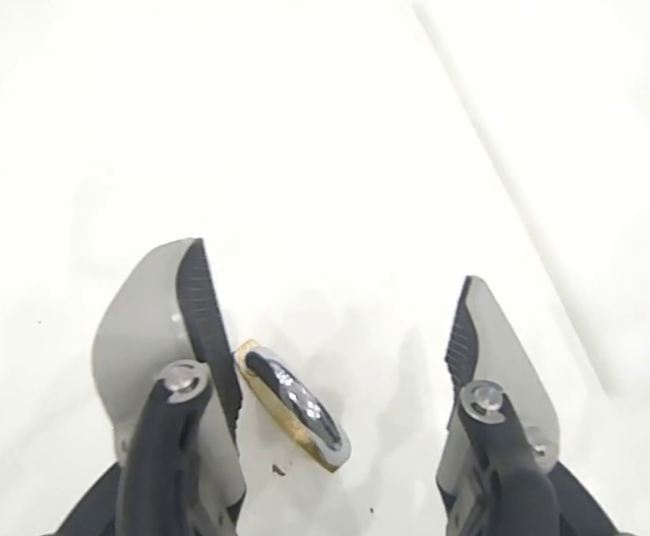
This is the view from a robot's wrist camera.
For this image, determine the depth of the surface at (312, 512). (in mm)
Around 157 millimeters.
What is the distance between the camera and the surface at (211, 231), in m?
It's about 0.18 meters away.
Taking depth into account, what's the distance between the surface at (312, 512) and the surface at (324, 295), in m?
About 0.08 meters.
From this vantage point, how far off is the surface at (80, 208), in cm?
The surface at (80, 208) sits about 17 centimeters away.
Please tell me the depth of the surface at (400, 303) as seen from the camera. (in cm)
The surface at (400, 303) sits about 18 centimeters away.
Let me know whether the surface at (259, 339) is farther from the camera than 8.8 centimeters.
yes
